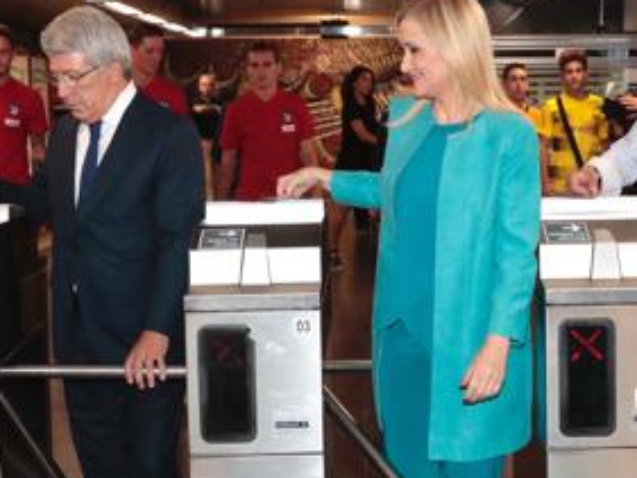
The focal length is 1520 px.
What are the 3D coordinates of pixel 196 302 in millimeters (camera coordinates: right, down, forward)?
(-212, 110, 2626)

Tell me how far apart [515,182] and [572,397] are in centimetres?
40

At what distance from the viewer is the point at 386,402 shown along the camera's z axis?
2889 mm

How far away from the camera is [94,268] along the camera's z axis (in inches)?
123

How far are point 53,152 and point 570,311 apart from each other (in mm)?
1194

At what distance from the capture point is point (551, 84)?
1293 centimetres

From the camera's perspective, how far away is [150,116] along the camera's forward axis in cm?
314

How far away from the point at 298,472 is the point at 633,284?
68 cm

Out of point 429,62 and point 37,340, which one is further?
point 37,340

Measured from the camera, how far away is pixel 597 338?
2697 mm

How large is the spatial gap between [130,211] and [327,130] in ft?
41.5

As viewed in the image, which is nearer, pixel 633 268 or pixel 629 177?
pixel 633 268

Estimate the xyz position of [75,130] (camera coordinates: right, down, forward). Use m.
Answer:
(-0.51, -0.23, 3.22)

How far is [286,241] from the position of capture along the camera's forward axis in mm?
2728

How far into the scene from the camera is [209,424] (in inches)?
105

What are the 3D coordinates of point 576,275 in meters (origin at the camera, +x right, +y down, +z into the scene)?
(0.47, 0.07, 2.73)

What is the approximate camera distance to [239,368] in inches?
104

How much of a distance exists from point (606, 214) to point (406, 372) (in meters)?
0.48

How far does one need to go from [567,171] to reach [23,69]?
8142 millimetres

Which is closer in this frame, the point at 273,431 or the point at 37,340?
the point at 273,431

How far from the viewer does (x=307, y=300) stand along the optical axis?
263 cm
